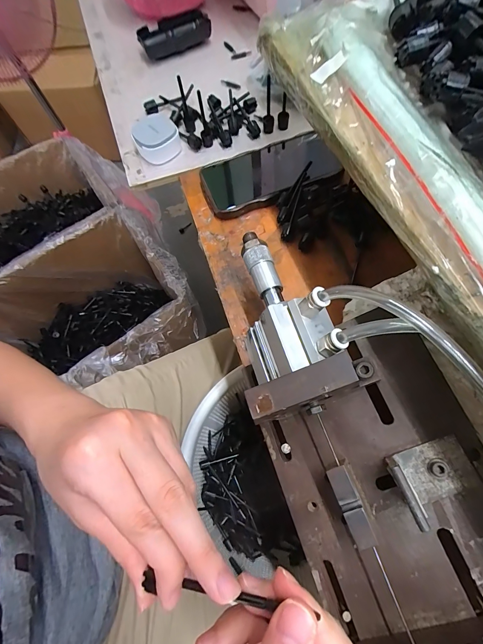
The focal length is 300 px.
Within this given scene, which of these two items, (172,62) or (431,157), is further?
(172,62)

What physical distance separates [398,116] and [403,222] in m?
0.07

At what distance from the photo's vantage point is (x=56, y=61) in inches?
43.97

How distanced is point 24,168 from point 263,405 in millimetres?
1002

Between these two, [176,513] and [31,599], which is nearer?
[176,513]

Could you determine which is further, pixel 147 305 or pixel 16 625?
pixel 147 305

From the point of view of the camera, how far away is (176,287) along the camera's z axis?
63.2cm

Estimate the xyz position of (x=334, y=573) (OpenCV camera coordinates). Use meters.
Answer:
(0.068, 0.183, 0.201)

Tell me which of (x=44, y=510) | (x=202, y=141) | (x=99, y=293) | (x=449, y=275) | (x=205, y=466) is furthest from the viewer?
(x=99, y=293)

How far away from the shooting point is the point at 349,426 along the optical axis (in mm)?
227

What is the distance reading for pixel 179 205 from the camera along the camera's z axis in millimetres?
1279

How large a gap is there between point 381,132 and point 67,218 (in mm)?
908

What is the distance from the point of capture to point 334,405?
233 mm

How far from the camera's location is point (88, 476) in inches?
5.44

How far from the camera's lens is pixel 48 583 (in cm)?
23.6

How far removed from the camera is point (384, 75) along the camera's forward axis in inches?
8.10

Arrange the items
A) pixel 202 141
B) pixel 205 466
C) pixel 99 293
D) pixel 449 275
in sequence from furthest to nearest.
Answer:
pixel 99 293
pixel 205 466
pixel 202 141
pixel 449 275

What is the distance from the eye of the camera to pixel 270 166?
48.5 centimetres

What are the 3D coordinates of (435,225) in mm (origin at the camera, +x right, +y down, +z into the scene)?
(108, -53, 165)

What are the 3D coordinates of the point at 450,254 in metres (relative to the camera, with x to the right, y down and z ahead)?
(0.114, -0.036, 0.159)

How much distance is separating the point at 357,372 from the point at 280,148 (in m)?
0.39

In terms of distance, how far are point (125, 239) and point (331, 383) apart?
757 millimetres

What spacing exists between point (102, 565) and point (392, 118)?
44.2 centimetres
